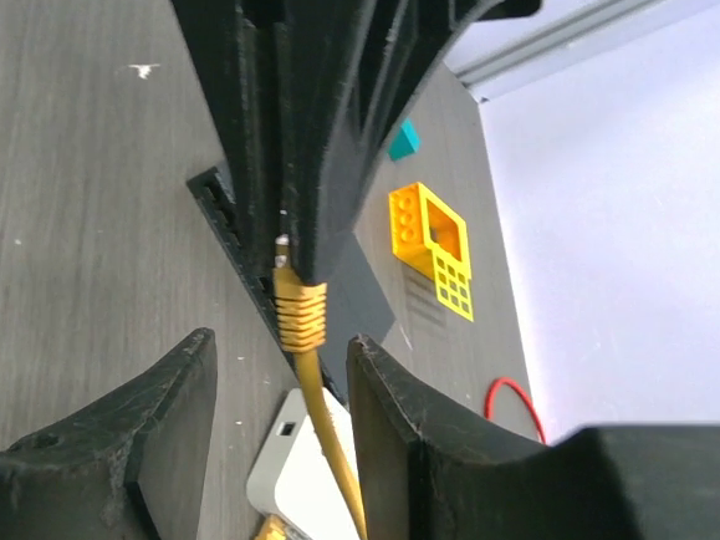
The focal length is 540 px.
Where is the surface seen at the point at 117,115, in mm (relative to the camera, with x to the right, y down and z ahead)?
(-122, -78, 258)

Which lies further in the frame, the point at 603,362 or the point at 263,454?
the point at 603,362

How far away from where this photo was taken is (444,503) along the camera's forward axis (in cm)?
5.7

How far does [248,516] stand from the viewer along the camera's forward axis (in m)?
0.265

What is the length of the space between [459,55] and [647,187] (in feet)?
1.116

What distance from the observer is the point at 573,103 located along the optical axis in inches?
32.30

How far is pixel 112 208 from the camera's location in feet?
0.792

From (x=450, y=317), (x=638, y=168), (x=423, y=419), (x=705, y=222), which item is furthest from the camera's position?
(x=638, y=168)

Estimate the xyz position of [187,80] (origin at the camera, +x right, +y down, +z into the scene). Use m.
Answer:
(-0.102, -0.112, 0.309)

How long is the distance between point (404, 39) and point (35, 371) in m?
0.175

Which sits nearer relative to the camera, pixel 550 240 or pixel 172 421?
pixel 172 421

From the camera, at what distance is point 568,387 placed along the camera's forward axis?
72.2cm

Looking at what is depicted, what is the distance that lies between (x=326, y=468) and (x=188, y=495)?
200 mm

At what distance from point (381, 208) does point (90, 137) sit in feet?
0.932

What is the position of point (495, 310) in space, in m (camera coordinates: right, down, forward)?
(0.163, 0.050, 0.683)

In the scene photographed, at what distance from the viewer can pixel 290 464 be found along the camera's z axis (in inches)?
10.49

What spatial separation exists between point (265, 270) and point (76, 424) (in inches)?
2.62

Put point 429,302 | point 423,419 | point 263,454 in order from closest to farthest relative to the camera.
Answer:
1. point 423,419
2. point 263,454
3. point 429,302

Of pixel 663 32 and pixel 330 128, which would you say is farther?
pixel 663 32

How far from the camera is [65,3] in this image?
0.247 meters

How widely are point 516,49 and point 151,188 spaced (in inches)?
29.51

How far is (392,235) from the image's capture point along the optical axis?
0.490 metres

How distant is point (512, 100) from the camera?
0.874m
